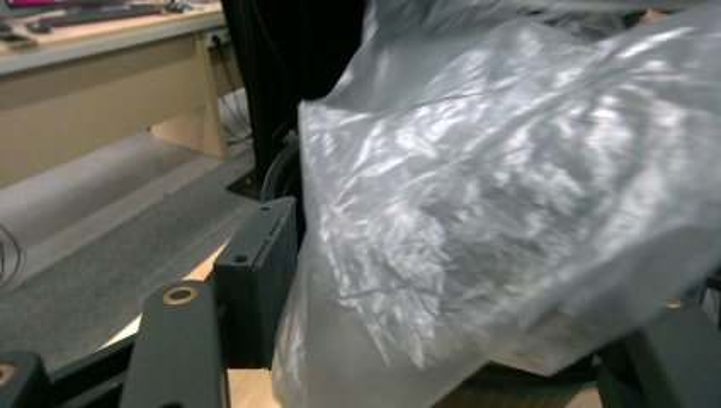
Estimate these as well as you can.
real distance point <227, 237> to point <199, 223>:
0.17 meters
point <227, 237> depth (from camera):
1.56 meters
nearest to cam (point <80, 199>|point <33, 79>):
Point <33, 79>
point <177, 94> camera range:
1.77 meters
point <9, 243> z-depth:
1.50 meters
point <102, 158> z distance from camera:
2.09 meters
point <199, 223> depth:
1.63 meters
